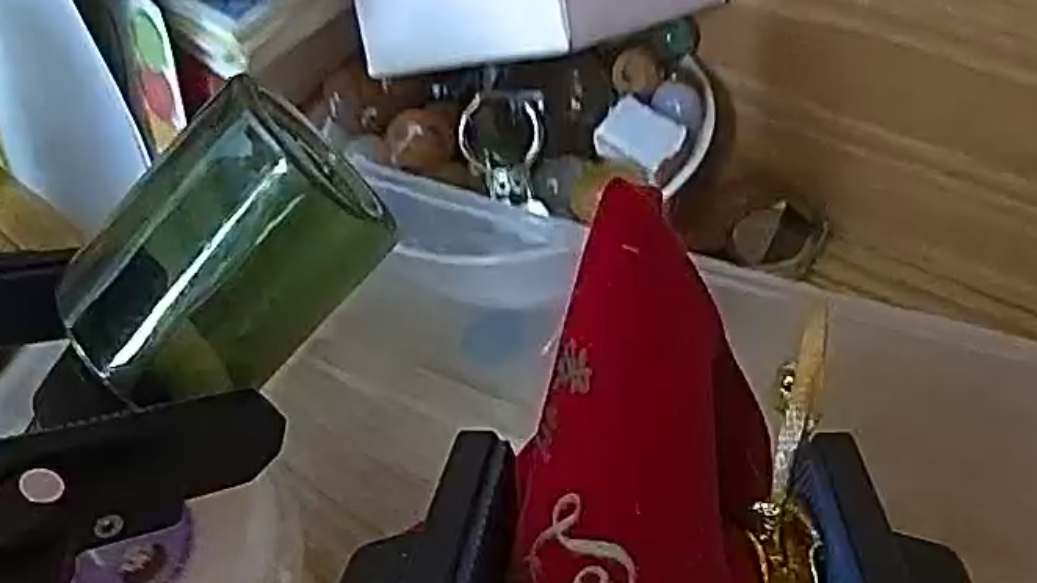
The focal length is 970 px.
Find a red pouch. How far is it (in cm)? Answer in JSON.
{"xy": [630, 574], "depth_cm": 9.4}
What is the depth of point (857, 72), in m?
0.26
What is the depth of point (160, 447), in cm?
13.6
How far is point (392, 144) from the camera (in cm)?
24.3
